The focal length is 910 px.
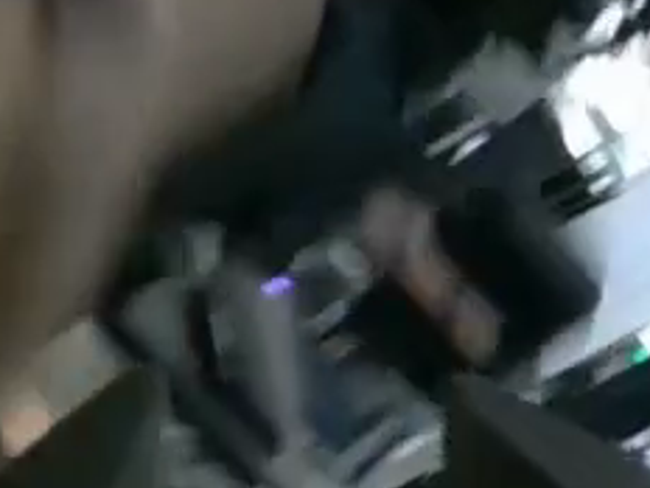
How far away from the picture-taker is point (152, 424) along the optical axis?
0.288ft

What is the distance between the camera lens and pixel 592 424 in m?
0.599

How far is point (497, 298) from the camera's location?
24.5 cm

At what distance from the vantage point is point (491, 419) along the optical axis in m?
0.093

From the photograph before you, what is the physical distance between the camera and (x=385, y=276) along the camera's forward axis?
243 millimetres

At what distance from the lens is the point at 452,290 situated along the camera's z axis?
0.799ft
